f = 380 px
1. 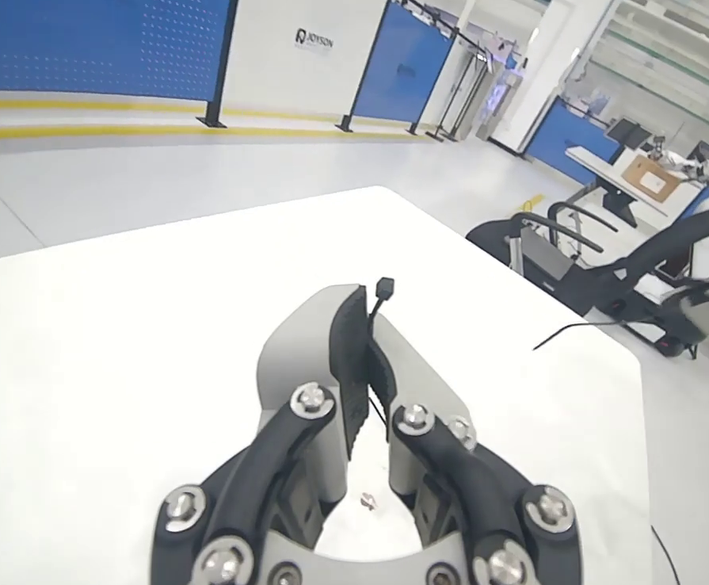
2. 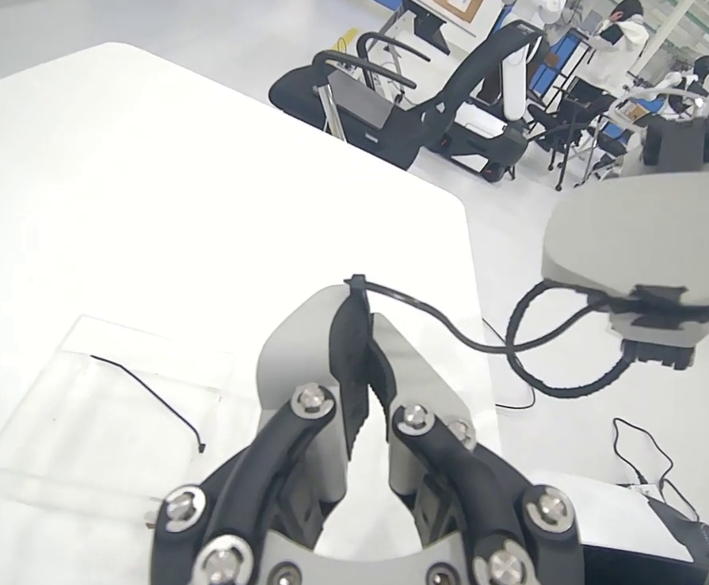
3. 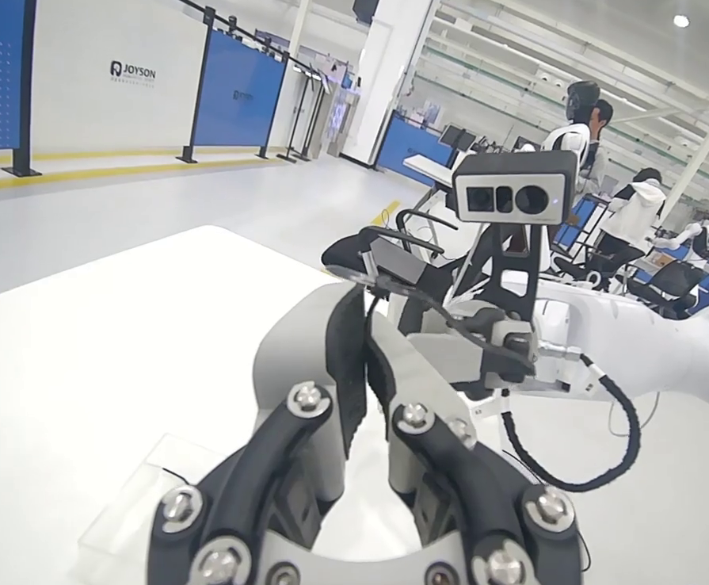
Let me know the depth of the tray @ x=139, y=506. 0.27 meters
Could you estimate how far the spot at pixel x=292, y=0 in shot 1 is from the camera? 2.25 meters
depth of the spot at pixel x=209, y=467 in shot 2 0.22 meters
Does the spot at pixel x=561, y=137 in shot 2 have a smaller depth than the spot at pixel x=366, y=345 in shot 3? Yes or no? No
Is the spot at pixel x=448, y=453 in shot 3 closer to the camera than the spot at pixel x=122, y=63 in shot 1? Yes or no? Yes
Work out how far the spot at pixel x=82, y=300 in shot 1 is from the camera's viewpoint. 0.32 meters
